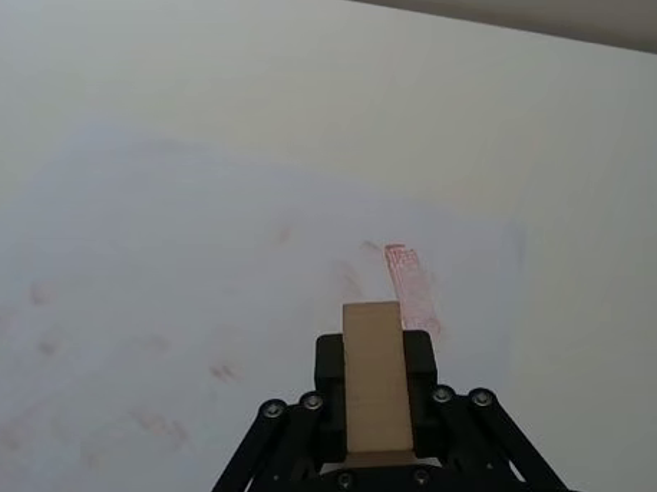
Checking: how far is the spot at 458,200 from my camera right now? About 24.6 cm from the camera.
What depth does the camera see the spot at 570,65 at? Roughly 30.0 cm from the viewpoint.
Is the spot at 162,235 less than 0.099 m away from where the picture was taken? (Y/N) N.
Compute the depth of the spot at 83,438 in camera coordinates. The depth is 19.0 cm.
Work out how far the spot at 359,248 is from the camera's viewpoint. The spot at 359,248 sits about 23.2 cm away.
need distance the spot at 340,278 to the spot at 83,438 Roughly 10.3 cm in a straight line.
